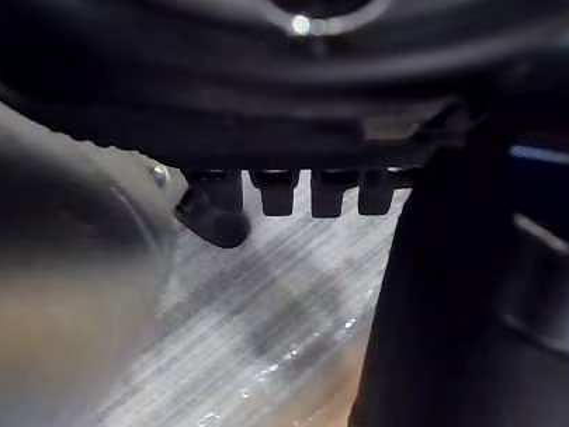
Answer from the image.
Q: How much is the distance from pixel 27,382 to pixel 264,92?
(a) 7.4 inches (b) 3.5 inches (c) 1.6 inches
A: b
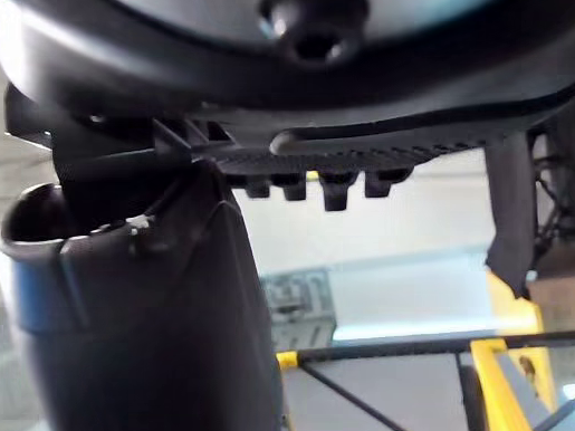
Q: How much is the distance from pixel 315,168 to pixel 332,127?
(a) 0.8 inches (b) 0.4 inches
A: a
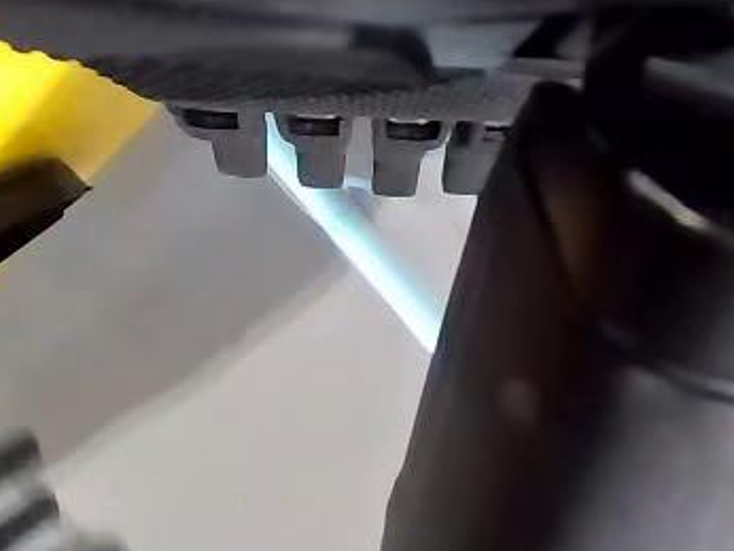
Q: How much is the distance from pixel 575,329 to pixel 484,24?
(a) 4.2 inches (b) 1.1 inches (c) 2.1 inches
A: b
